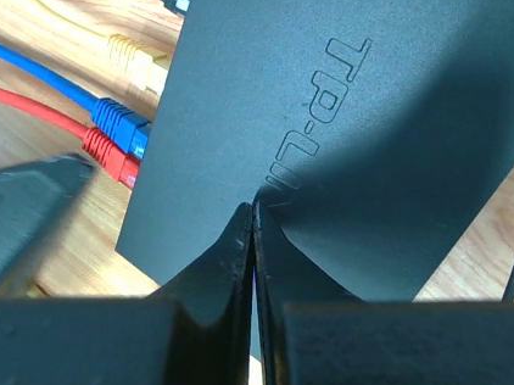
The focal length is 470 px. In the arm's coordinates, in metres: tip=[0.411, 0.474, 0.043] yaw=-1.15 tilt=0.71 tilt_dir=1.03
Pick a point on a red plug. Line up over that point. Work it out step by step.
Red plug: pixel (122, 166)
Where the gripper would land: (255, 211)
Offset right in the picture ≈ -0.061 m
Offset up in the picture ≈ 0.003 m
Picture right, in the arm's axes = (cos(yaw), sin(yaw)) = (cos(-1.15), sin(-1.15)) = (0.408, -0.913)
Picture up, in the arm's axes = (-sin(yaw), cos(yaw)) = (0.913, 0.408)
Move = offset right × picture right + offset up × picture up = -0.061 × (0.408, -0.913) + 0.003 × (0.913, 0.408) = (-0.022, 0.057) m
Goal = tip + move = (0.411, 0.474) + (-0.022, 0.057) = (0.389, 0.531) m
Length of the move = √((-0.022)² + 0.057²) = 0.061 m
Lined up before the move (within 0.02 m)? 0.061 ≥ 0.02, so no
